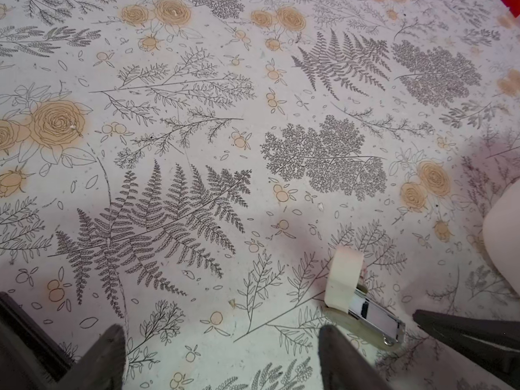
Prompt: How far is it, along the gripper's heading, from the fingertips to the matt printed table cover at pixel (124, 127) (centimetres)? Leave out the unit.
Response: 17.6

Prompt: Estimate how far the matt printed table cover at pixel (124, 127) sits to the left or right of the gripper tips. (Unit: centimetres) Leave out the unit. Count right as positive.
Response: -8.3

